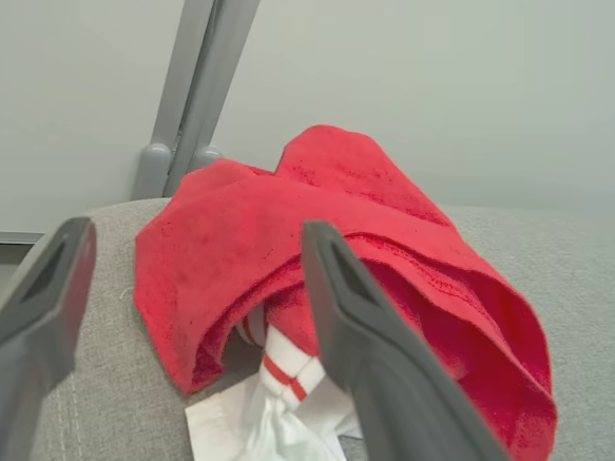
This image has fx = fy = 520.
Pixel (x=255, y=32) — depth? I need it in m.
approx. 0.576 metres
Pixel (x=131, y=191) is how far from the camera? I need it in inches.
approx. 25.5 inches
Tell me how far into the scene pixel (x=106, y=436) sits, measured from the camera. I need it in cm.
approx. 22.8 centimetres
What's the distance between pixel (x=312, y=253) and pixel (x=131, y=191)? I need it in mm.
approx. 593 millimetres
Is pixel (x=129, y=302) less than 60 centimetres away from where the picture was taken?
yep
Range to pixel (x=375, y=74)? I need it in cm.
approx. 68.3 centimetres
